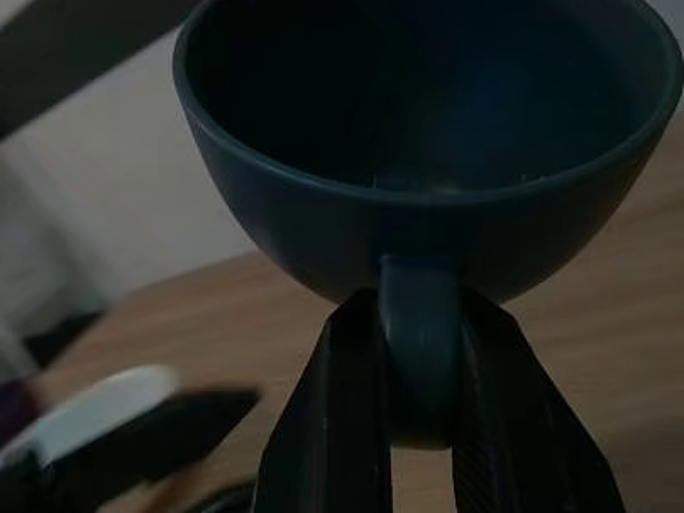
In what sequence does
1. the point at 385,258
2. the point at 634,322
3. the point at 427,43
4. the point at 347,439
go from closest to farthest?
the point at 347,439
the point at 385,258
the point at 427,43
the point at 634,322

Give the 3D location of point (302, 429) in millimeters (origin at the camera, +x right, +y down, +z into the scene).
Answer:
(-4, 19, 76)

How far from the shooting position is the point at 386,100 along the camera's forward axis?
0.17 metres

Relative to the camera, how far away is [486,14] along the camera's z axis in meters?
0.15

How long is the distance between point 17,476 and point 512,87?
7.04 inches

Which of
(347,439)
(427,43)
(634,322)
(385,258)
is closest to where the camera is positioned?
(347,439)

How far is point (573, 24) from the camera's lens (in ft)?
0.47

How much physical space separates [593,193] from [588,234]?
0.042 ft

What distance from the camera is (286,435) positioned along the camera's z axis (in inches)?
3.02

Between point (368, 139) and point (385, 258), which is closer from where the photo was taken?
point (385, 258)

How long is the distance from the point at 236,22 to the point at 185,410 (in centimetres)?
15.2

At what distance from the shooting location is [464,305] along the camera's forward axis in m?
0.10

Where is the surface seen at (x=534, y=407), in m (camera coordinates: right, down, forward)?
(0.022, 0.017, 0.078)

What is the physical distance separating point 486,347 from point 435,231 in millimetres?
19

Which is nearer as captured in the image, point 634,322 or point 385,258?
point 385,258

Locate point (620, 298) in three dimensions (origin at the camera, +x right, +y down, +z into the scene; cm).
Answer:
(13.3, 2.0, 32.8)

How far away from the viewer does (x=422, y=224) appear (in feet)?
0.31

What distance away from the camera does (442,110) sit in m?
0.17

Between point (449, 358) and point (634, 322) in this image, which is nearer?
point (449, 358)

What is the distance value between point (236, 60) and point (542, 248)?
0.244 feet

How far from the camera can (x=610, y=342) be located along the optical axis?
30.3 centimetres

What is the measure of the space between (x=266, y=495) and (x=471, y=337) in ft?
0.11

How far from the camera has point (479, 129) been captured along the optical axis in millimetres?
168
